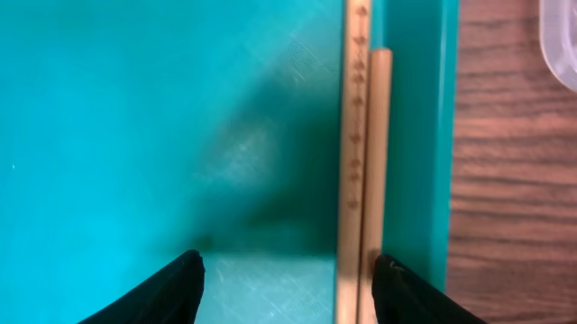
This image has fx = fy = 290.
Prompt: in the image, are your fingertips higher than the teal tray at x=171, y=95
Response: No.

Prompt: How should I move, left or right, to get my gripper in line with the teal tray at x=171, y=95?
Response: Easy: left.

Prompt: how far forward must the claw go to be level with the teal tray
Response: Approx. 3.1 cm.

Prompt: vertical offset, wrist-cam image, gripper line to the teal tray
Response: Around 4.8 cm up, I think.

